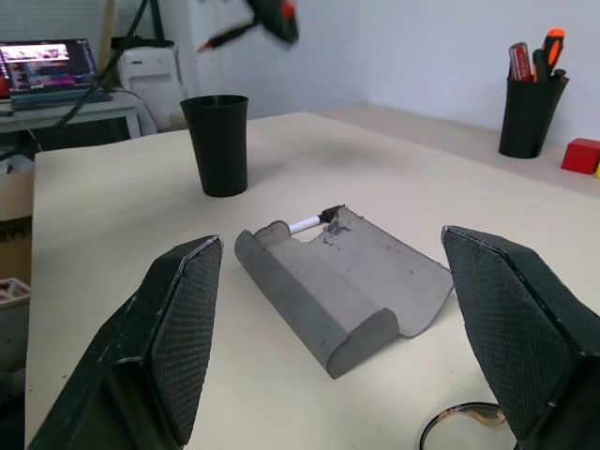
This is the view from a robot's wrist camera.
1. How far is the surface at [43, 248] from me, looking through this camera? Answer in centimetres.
About 37.6 centimetres
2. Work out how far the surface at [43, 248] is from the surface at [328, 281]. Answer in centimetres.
About 29.6 centimetres
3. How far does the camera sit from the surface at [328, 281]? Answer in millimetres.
About 303 millimetres
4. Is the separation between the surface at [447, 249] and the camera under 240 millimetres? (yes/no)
Yes
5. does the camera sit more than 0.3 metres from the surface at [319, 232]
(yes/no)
Yes
